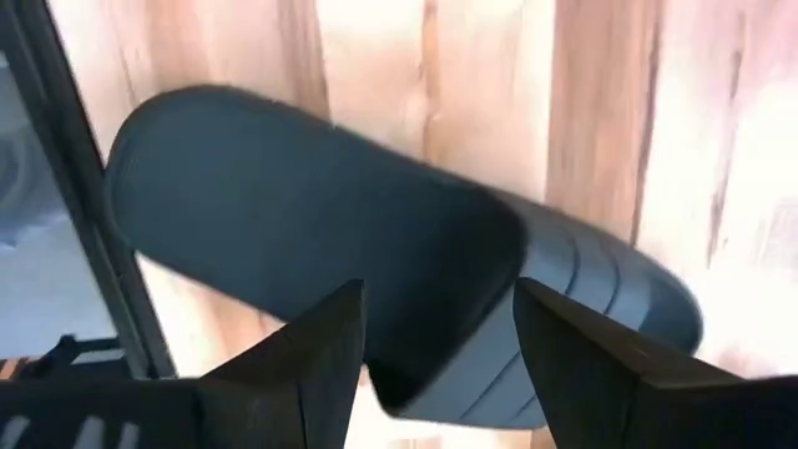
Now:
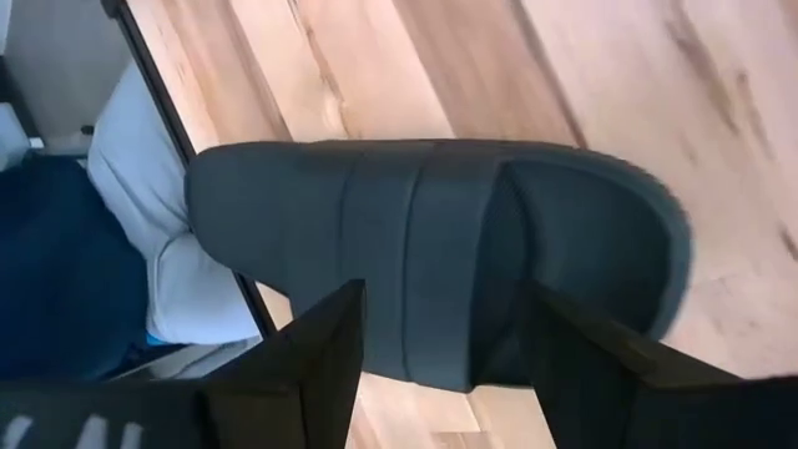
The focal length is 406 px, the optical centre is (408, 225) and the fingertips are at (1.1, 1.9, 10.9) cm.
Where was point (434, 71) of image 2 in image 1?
[558, 138]
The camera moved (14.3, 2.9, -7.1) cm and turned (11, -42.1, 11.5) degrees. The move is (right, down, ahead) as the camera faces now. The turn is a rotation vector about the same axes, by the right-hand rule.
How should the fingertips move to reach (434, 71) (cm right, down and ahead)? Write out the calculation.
In image 1: (558, 138)
Lens distortion: small
Without the rotation = (558, 138) rotated by (-11, 42.1, -11.5) degrees = (1101, 78)
Shift in x = 1101 - 434 = 667 px
Pixels from centre = 1101 - 408 = 693 px
Depth = (focal length * move right - pixels from centre * move ahead) / shift = (406 * 14.3 - 693 * (-7.1)) / 667 = (5805.8 - (-4920.3)) / 667 = 10726.1 / 667 = 16.1 cm
Right of the camera = (x - centre x) * depth / focal length = (434 - 408) * 16.1 / 406 = 1.0 cm
Down from the camera = (y - centre y) * depth / focal length = (71 - 225) * 16.1 / 406 = -6.1 cm
From the fingertips = (right, down, depth) - fingertips = (1.0, -6.1, 16.1) - (1.1, 1.9, 10.9) = (-0.1, -8.0, 5.2) cm
Would closing now pinch that exact spot? no
